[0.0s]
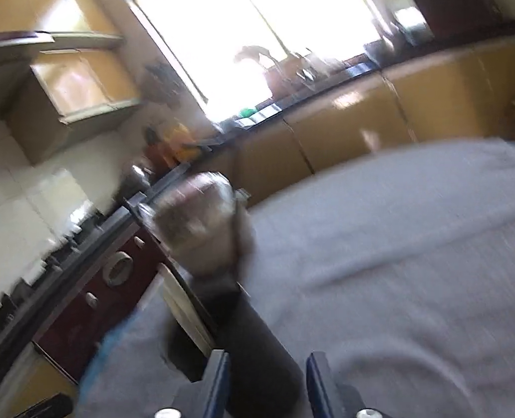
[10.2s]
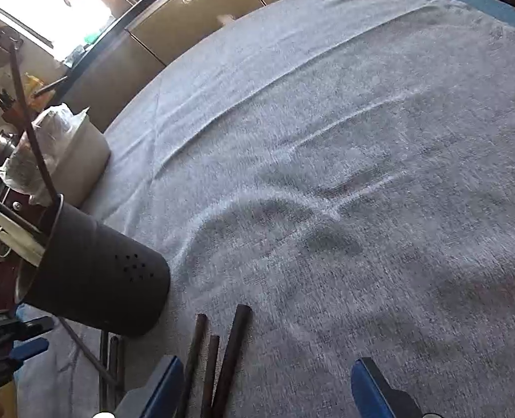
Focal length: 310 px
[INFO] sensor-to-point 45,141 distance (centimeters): 38.7
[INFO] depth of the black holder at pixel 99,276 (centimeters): 17.5
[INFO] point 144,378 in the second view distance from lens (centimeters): 18.9
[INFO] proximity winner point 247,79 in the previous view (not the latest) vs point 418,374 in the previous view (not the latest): point 418,374 in the previous view (not the latest)
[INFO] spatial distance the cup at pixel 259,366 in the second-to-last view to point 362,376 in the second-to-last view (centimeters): 8.7
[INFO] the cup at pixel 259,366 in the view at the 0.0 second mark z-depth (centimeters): 19.9
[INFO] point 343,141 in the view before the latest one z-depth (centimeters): 113.5
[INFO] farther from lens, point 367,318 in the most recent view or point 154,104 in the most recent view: point 154,104 in the most recent view
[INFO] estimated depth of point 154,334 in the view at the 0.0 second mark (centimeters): 46.5
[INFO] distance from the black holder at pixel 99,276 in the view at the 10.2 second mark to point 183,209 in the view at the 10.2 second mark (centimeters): 10.4
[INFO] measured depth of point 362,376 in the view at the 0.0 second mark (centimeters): 20.9
